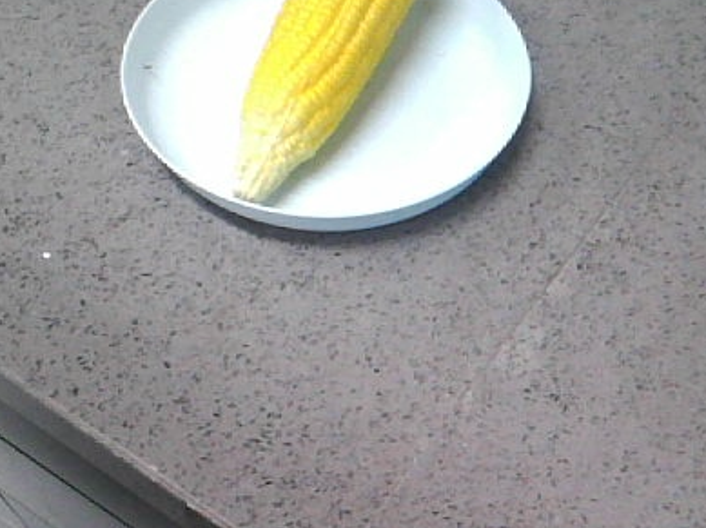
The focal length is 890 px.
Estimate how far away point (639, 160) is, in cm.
41.2
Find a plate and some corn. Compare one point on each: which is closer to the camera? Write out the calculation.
Plate: at (441, 104), depth ≈ 42.1 cm
Corn: at (336, 22), depth ≈ 38.0 cm
Depths: 38.0 < 42.1
Closer: corn
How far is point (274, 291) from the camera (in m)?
0.37
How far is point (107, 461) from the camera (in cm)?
34.0
